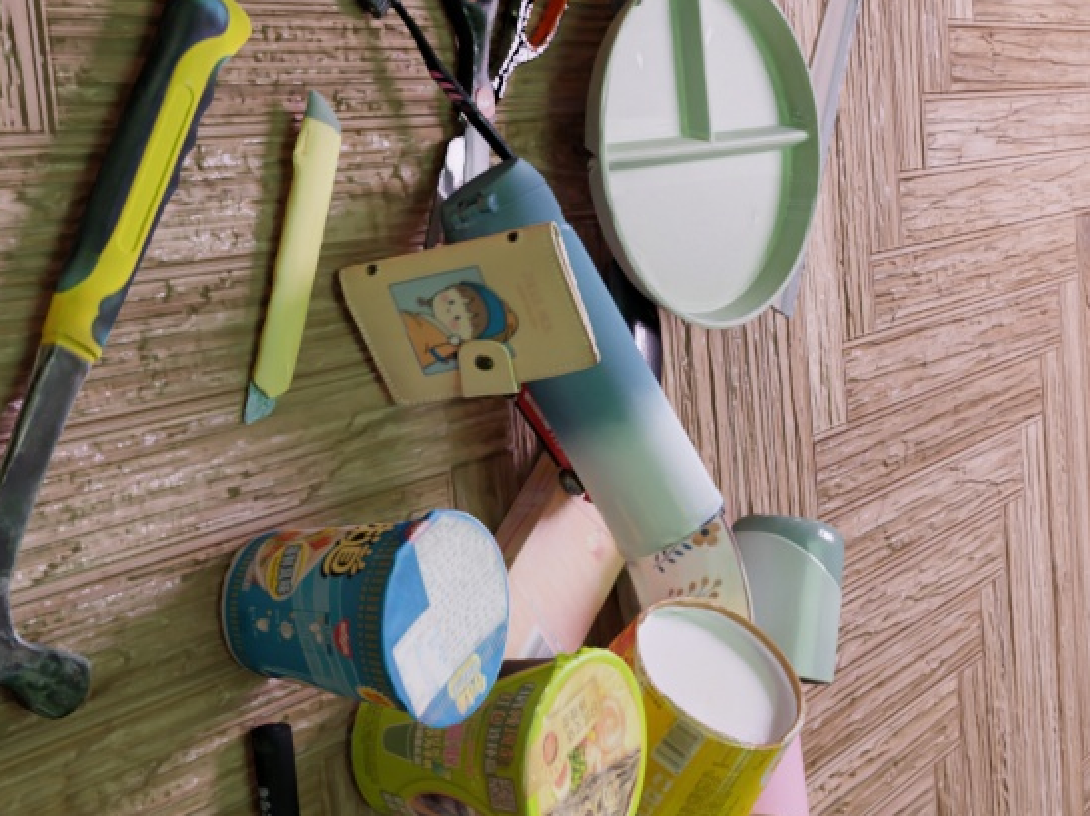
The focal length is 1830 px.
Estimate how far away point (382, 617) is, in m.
0.803
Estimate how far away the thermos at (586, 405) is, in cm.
97.5
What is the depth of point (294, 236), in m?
0.877
